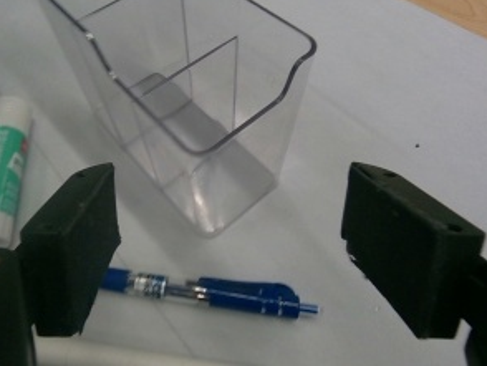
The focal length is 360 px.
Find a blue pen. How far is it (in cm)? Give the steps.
Position in the image: (267, 298)
Edge pixels: (209, 304), (213, 278)
Apparent size = sqrt((213 - 209)**2 + (304 - 278)**2) = 26 px
Actual size ~ 1.2 cm
Depth = focal length * actual size / apparent size = 360 * 1.2 / 26 = 16.6 cm
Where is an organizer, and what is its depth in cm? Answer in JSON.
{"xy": [178, 108], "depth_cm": 25.0}
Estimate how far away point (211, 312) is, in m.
0.179
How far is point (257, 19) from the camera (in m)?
0.149
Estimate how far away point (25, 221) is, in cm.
21.2
